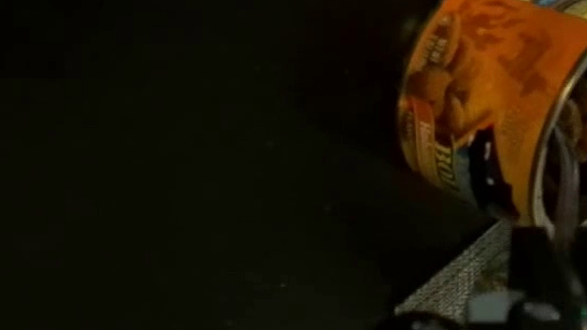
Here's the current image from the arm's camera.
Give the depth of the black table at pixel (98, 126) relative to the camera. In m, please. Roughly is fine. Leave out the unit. 0.21
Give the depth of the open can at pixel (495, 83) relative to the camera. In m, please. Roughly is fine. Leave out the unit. 0.23
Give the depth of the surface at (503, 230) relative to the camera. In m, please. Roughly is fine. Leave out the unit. 0.35
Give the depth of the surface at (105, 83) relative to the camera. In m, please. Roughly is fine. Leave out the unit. 0.20
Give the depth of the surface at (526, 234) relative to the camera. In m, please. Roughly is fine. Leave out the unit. 0.16
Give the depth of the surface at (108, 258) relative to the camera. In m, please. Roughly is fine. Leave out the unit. 0.22
